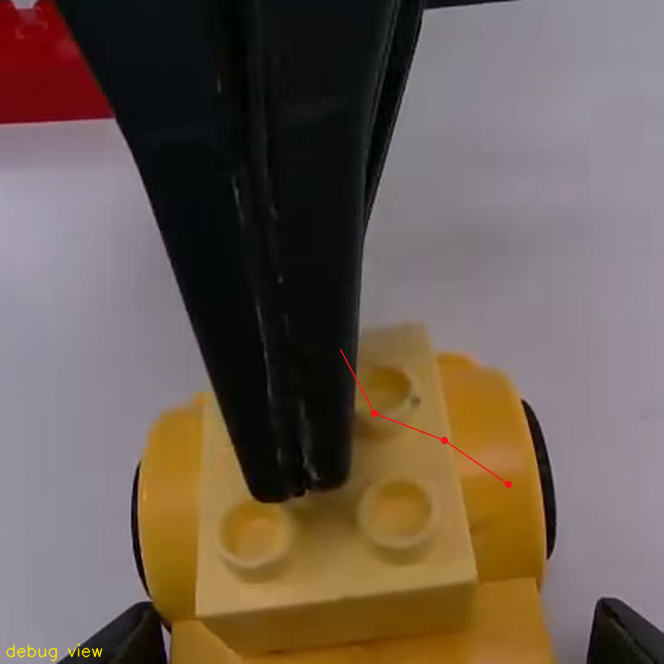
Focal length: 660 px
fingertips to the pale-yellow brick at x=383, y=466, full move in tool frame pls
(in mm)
Right: 0 mm, up: 31 mm, back: 3 mm.
